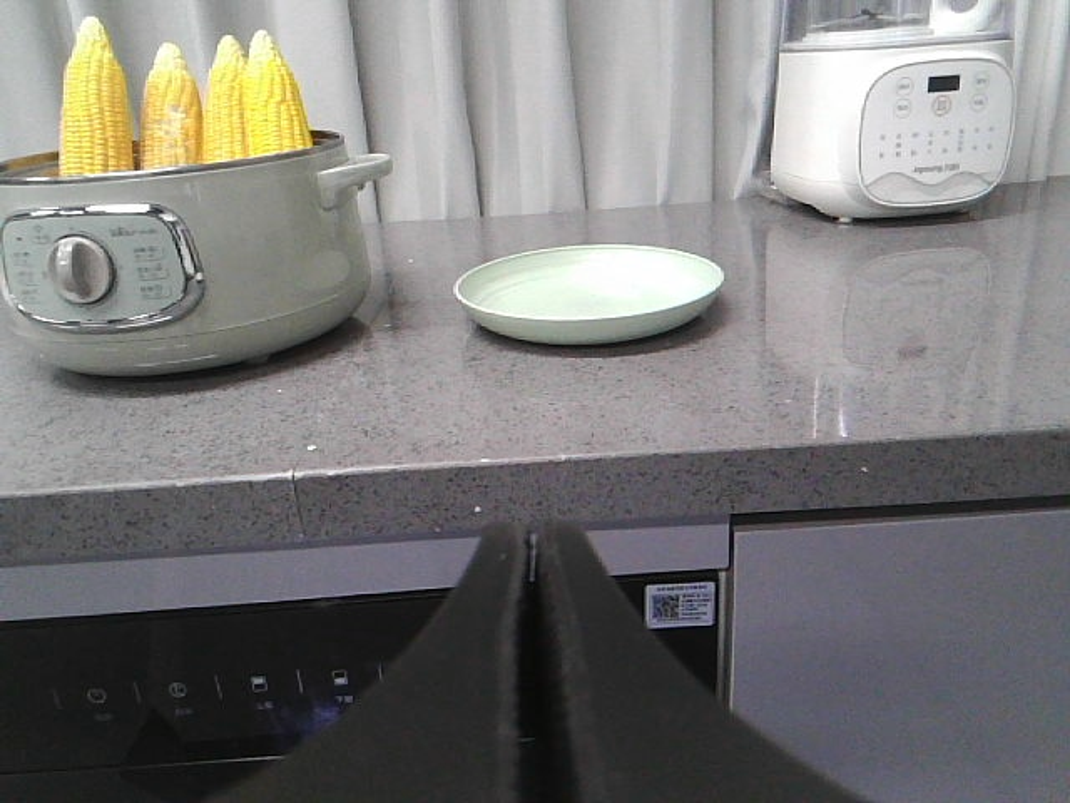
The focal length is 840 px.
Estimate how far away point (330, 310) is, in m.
0.57
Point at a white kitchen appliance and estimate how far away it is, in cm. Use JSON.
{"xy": [893, 116], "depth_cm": 77.4}
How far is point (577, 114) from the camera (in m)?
0.99
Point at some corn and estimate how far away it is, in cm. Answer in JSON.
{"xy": [94, 117], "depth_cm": 60.3}
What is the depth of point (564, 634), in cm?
8.8
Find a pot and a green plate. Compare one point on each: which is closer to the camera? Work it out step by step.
Pot: at (198, 266), depth ≈ 50.1 cm
Green plate: at (577, 293), depth ≈ 65.9 cm
Depths: 50.1 < 65.9
Answer: pot
